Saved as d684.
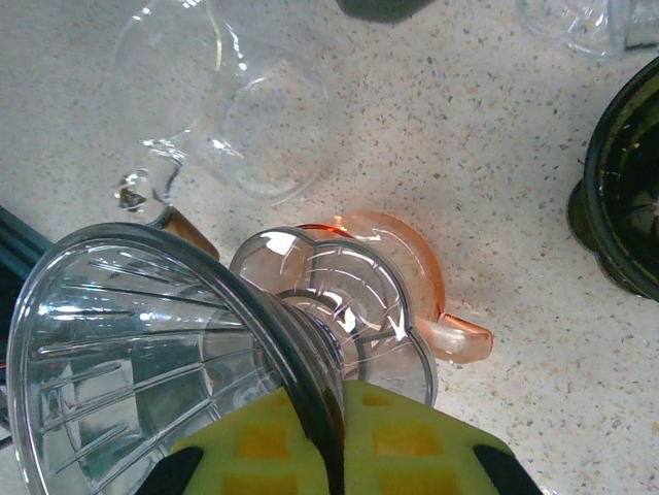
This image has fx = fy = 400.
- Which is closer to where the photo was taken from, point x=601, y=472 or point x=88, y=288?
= point x=88, y=288
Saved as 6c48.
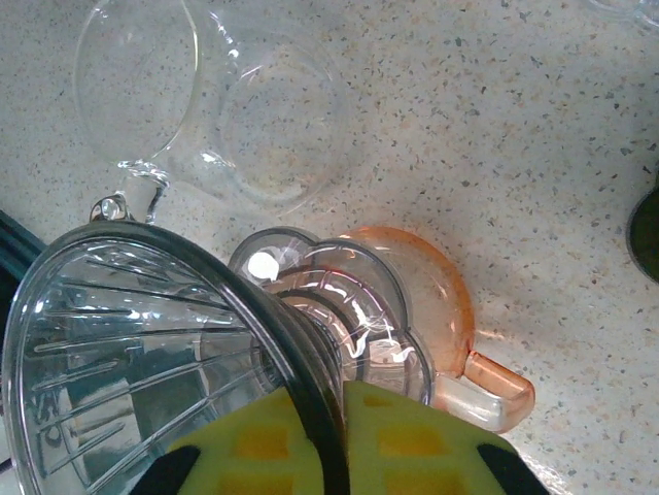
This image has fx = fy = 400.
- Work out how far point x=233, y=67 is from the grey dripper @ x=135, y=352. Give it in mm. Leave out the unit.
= 213
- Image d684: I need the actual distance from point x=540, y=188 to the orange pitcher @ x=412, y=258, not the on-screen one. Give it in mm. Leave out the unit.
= 82
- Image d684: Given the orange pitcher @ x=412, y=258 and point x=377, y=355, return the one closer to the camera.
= point x=377, y=355
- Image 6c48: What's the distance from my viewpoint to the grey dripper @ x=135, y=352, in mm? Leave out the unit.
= 134
